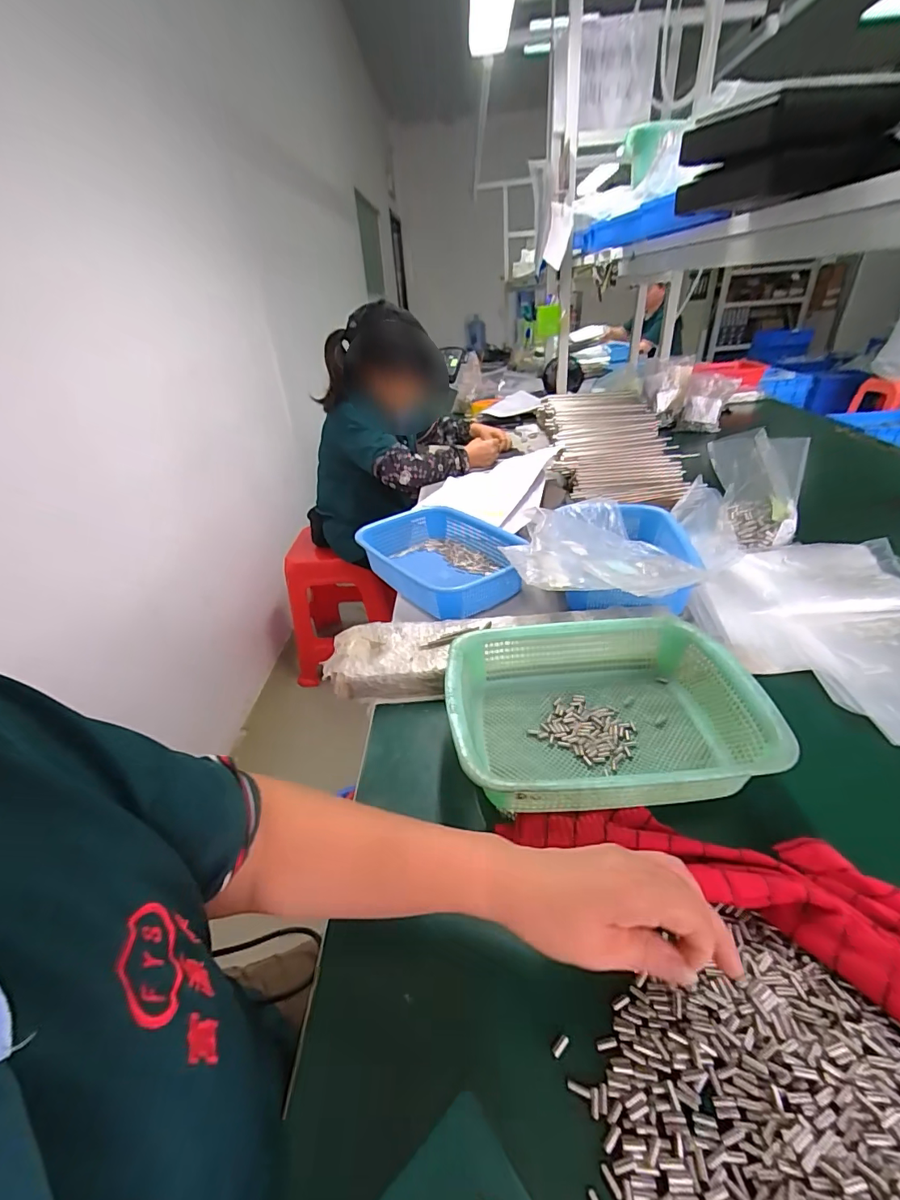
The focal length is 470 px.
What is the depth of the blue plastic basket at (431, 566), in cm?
81.3
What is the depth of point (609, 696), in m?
0.450
